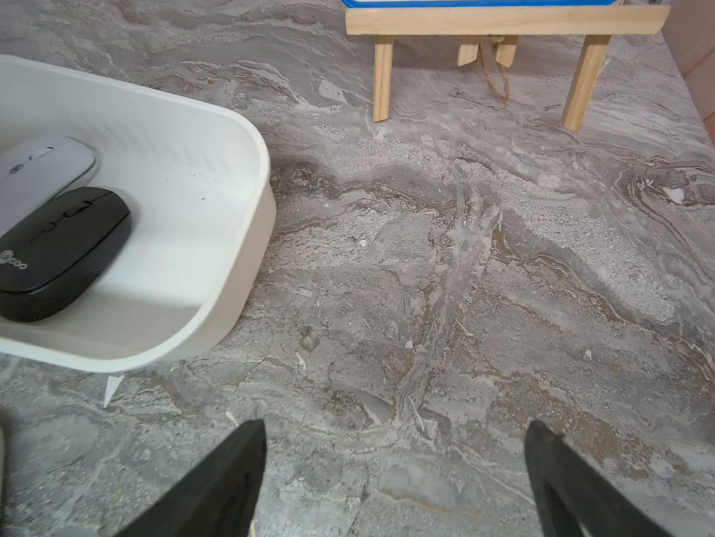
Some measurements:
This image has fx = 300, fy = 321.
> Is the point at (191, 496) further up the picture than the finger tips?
No.
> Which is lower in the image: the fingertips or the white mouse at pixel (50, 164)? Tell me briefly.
The fingertips are lower in the image.
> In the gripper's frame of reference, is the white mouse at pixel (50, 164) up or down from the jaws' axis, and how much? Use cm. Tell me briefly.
You'd move 4.9 cm up.
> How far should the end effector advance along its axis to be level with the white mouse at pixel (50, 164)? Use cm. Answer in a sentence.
The gripper's remaining advance to be level with the white mouse at pixel (50, 164) is 17.3 cm.
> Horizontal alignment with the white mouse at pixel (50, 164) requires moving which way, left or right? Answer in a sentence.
The lateral correction needed for the white mouse at pixel (50, 164) is to the left.
